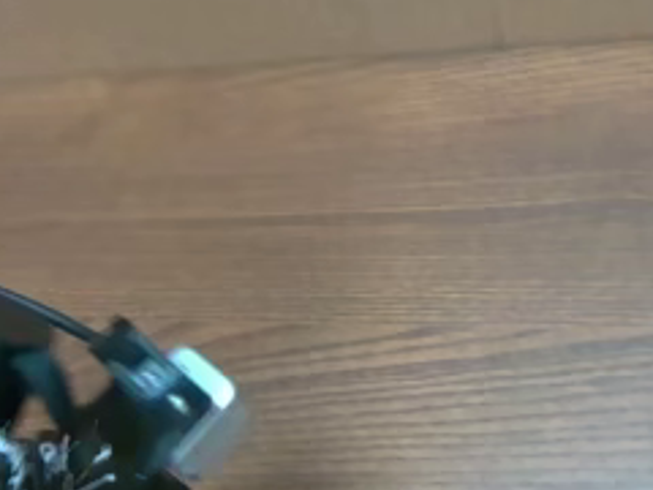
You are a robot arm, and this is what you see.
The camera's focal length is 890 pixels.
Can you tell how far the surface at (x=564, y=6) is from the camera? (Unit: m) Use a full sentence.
The camera is separated from the surface at (x=564, y=6) by 0.672 metres.

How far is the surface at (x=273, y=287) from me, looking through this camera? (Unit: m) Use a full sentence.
Seen from the camera, the surface at (x=273, y=287) lies at a depth of 0.658 metres.

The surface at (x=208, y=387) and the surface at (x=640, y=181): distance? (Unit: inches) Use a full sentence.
From the surface at (x=208, y=387) to the surface at (x=640, y=181) it is 14.7 inches.

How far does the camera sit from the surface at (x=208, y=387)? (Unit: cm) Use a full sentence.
The range from the camera to the surface at (x=208, y=387) is 37.8 centimetres.

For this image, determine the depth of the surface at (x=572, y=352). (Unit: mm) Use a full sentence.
The surface at (x=572, y=352) lies at roughly 561 millimetres from the camera.

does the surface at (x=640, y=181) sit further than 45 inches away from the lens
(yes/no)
no

